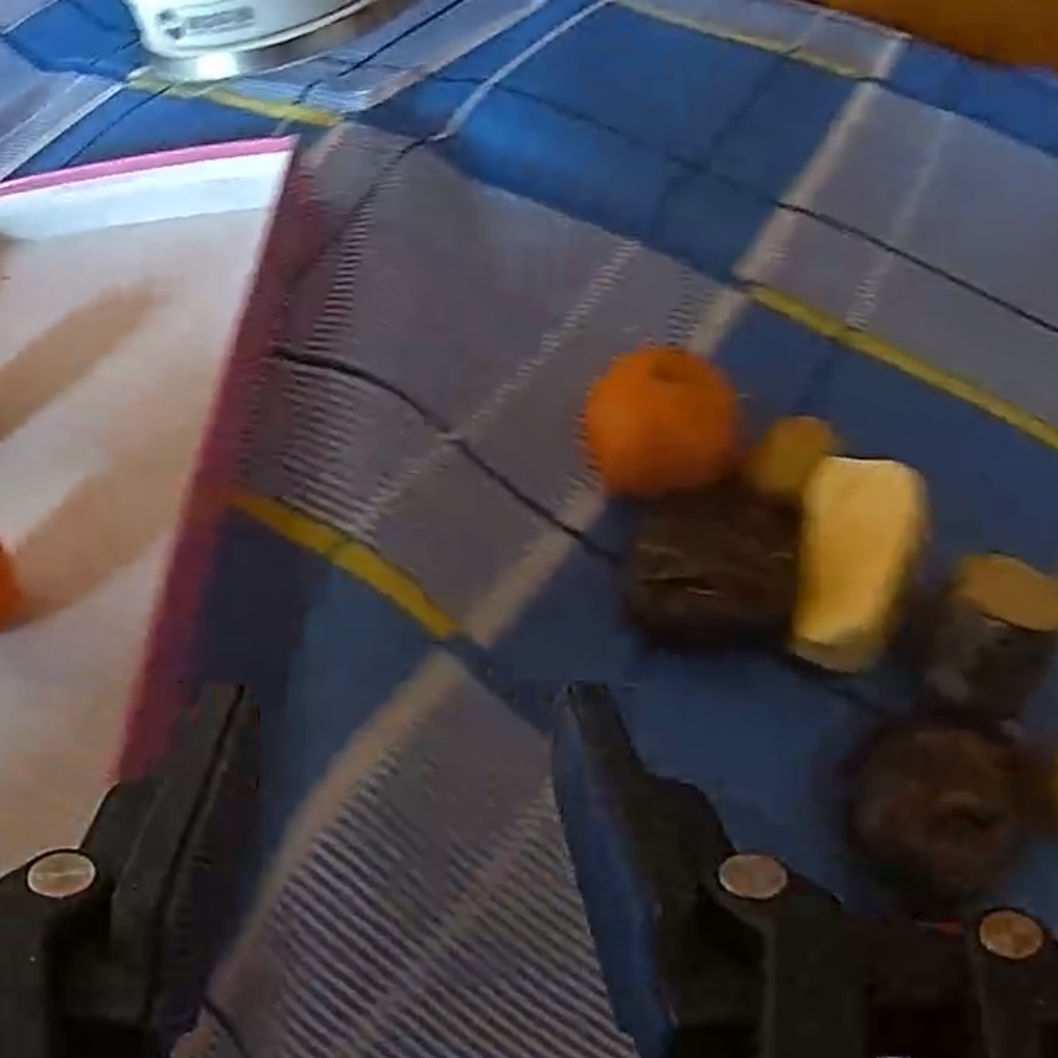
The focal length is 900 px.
the orange at [661, 416], width
[centimeters] Round it.
4 centimetres.

Which one is less deep in the scene, the orange at [661, 416] or the tray at [111, 298]?
The orange.

